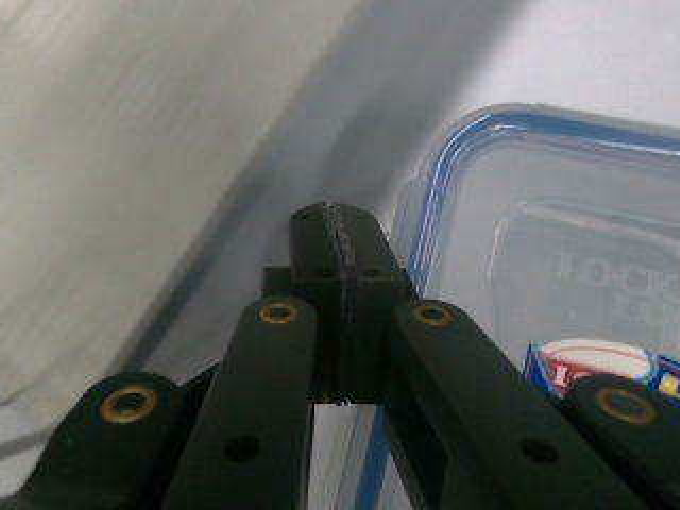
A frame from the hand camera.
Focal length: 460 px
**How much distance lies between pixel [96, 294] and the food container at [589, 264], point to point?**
14.6cm

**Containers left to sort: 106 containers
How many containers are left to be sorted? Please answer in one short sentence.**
There are 106 containers left to be sorted.

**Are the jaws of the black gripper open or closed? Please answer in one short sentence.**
The jaws of the gripper are closed.

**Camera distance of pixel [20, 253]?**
13.9cm

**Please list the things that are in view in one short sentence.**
The view shows a black gripper, a clear plastic container with a blue rim, and a pale, blurred object on a light surface.

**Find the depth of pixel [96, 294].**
13.6cm

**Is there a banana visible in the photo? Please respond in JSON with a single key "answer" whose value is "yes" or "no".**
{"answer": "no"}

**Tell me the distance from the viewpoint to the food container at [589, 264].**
13.8cm

